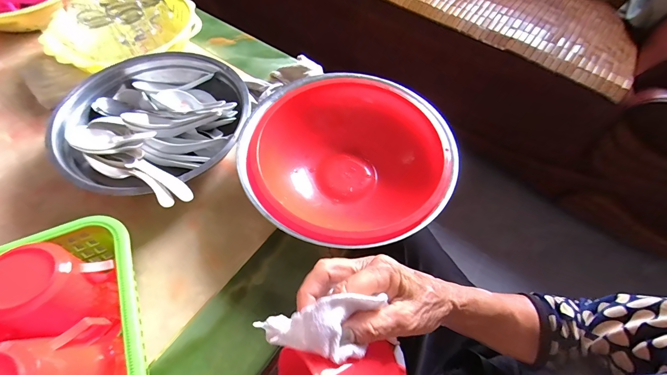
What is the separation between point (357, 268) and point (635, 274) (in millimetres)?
1140

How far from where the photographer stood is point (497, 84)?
82.0 centimetres

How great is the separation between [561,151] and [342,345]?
3.005 feet

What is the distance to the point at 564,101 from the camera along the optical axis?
75.0cm

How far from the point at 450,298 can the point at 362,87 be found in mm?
312

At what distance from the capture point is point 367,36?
936 mm

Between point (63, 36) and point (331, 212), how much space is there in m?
0.570

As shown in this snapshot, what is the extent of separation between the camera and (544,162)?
0.896 meters

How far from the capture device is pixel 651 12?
0.818 m

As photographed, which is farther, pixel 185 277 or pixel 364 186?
pixel 364 186

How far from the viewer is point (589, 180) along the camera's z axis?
2.854 ft

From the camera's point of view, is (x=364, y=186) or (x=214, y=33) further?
(x=214, y=33)

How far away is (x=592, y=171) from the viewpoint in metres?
0.849

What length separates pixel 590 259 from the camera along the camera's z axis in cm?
93.4

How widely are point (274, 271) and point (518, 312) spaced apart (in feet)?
0.873

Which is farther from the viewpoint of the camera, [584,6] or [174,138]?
[584,6]

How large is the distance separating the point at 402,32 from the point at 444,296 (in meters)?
0.803

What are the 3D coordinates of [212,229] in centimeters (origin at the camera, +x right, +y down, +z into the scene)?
(-16.2, 5.7, 40.8)

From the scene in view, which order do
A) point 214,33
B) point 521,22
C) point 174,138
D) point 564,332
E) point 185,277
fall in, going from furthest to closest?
1. point 521,22
2. point 214,33
3. point 174,138
4. point 185,277
5. point 564,332

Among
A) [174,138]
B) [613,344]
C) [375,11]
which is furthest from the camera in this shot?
[375,11]

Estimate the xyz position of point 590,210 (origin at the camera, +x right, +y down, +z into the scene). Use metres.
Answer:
(0.782, 0.068, 0.924)

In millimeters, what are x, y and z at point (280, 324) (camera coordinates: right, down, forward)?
(-39, 101, 225)

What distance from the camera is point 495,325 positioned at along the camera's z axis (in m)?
0.282
